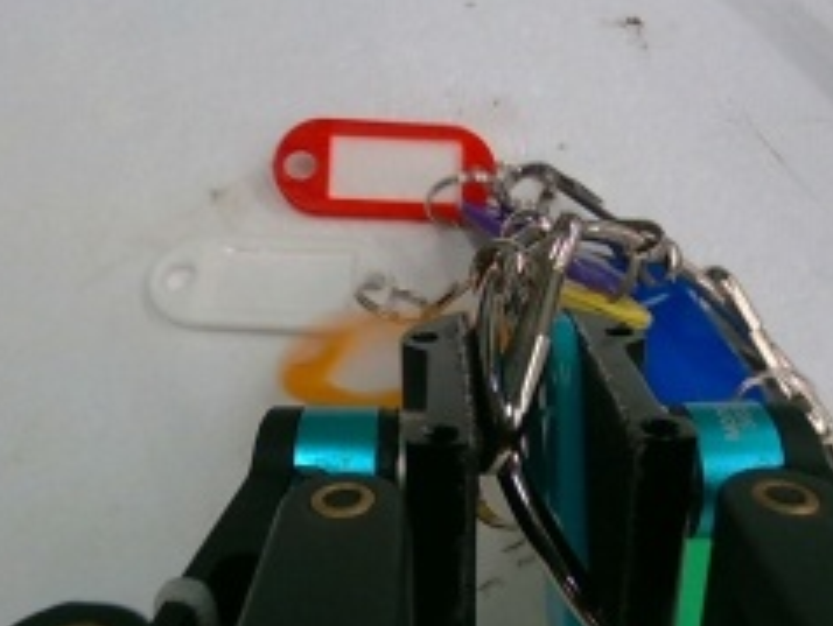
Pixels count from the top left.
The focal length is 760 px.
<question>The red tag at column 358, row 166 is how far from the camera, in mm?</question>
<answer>167 mm</answer>
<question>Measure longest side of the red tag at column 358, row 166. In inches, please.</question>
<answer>1.6 in</answer>
